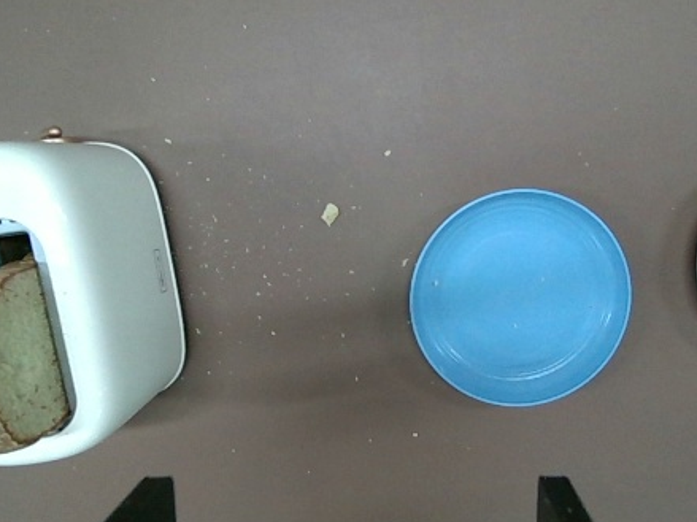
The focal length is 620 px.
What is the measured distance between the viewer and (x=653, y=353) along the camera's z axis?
0.560 meters

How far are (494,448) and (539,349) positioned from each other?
10.7 centimetres

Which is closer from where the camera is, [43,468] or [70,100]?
[70,100]

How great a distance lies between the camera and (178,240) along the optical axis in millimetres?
575

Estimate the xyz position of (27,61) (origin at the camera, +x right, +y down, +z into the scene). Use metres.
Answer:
(-0.281, -0.176, 0.560)

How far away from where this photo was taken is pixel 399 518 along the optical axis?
0.603 metres

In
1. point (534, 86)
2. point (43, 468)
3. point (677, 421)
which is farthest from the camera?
point (43, 468)

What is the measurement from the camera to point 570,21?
0.521m

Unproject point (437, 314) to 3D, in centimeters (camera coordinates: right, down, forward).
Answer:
(8.2, 4.9, 56.1)

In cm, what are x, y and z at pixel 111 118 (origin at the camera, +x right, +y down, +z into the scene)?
(-20.9, -12.7, 56.2)

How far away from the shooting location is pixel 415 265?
56.4 centimetres

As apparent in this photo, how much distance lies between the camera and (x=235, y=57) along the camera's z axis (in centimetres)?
54.7

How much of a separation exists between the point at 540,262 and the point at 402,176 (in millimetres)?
148

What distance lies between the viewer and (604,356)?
54.4 cm

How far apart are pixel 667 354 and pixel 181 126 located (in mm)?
496

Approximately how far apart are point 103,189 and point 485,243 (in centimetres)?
31.6

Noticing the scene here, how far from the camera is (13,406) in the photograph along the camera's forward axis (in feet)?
1.264

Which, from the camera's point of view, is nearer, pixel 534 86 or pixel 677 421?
pixel 534 86

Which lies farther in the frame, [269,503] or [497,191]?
[269,503]

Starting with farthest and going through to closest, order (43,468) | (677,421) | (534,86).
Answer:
(43,468)
(677,421)
(534,86)

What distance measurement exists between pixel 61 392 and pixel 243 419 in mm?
203

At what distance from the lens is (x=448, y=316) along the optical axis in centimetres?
56.1

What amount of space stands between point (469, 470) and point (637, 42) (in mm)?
426
